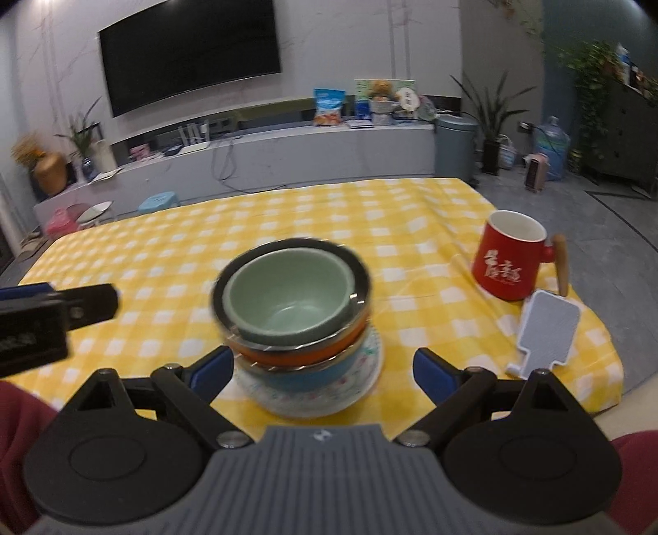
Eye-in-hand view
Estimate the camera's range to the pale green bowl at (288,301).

About 269 mm.

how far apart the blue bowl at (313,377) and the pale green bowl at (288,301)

Somewhere around 77 mm.

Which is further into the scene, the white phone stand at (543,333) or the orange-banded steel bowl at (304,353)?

The more distant is the white phone stand.

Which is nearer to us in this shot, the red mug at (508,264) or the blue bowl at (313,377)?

It's the blue bowl.

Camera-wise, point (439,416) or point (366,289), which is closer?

Point (439,416) is closer.

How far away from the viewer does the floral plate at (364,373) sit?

Around 276 mm.

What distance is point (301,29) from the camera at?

I'd estimate 1418 mm.

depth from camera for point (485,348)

Depth: 294 mm.

